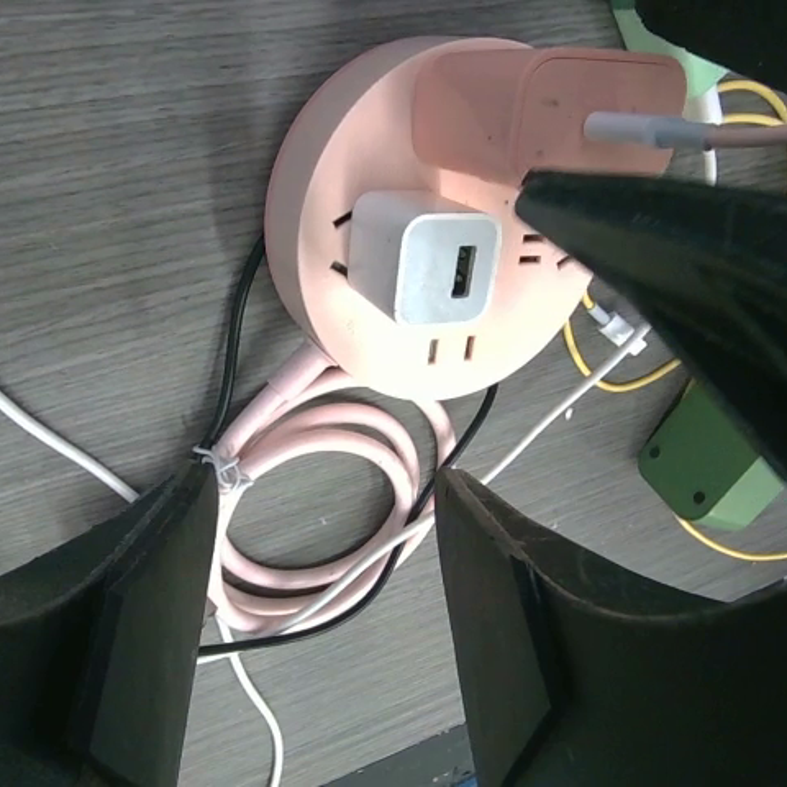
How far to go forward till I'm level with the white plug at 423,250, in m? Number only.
0.034
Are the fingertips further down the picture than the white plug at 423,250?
yes
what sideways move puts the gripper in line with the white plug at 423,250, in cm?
2.2 right
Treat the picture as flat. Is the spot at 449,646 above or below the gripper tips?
below
